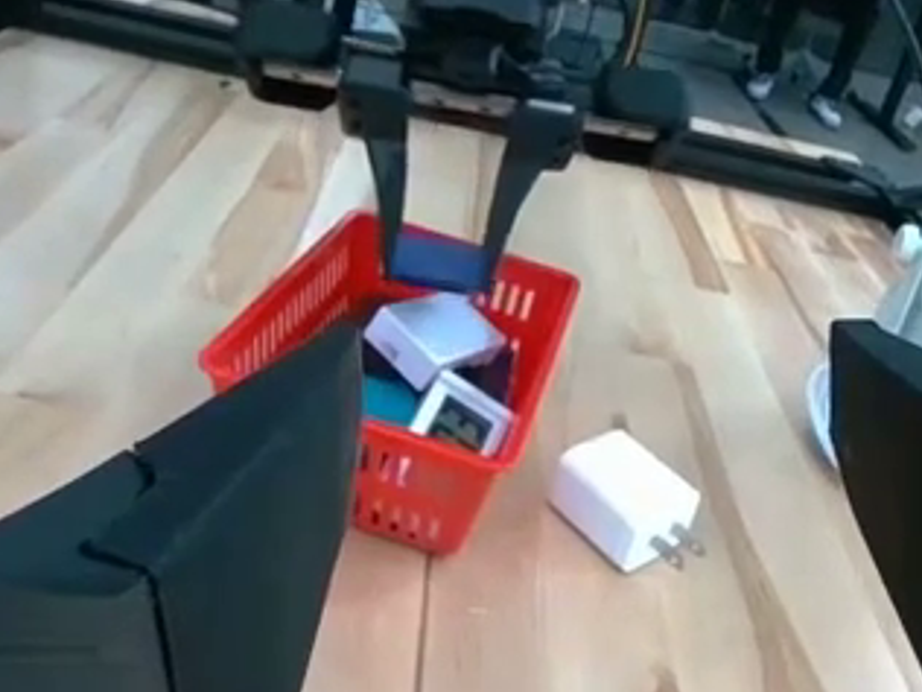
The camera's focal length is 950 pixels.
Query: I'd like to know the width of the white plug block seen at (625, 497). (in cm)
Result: About 5.6 centimetres across.
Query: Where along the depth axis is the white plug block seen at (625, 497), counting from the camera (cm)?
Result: Somewhere near 35.3 centimetres.
